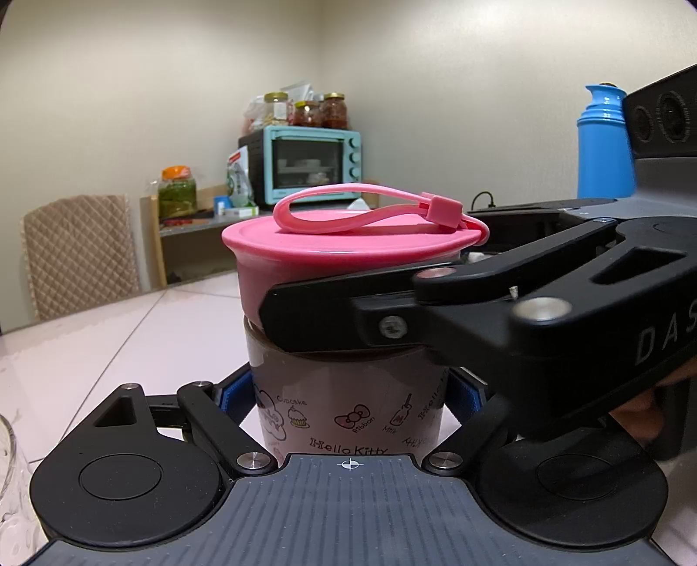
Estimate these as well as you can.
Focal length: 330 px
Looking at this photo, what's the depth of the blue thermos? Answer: approx. 32.3 centimetres
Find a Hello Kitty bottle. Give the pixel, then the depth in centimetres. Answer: (348, 405), 8.4 centimetres
